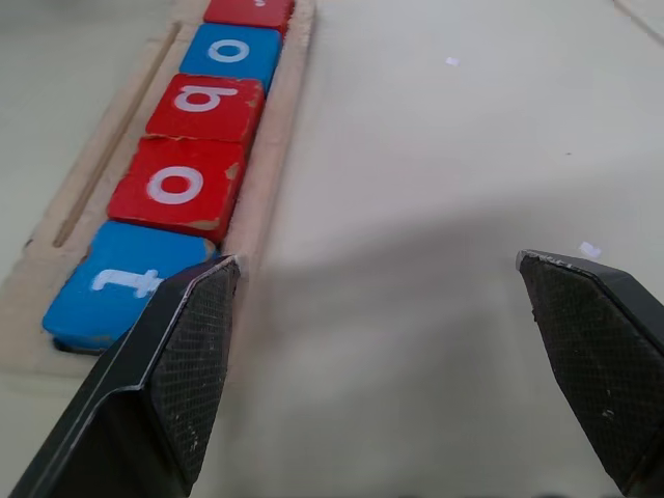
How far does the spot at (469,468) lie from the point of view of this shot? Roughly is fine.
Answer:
9 centimeters.
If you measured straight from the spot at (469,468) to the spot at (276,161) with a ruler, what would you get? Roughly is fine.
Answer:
9 centimeters.
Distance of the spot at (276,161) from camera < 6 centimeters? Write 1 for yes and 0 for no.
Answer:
0
